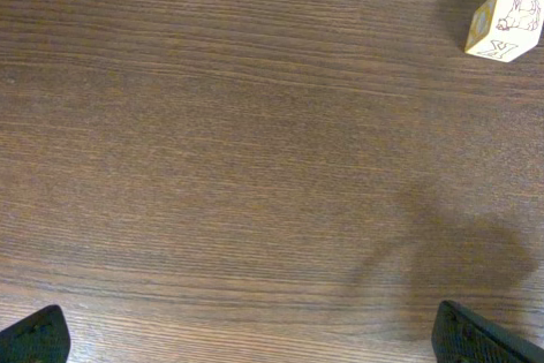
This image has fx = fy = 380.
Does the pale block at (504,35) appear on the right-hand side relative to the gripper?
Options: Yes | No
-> Yes
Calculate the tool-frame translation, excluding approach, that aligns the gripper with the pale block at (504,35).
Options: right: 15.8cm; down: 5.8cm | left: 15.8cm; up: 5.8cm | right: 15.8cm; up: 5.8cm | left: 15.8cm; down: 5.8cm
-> right: 15.8cm; up: 5.8cm
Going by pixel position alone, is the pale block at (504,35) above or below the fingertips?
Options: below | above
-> above
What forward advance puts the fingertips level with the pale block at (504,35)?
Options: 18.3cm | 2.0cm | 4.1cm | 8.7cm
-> 18.3cm
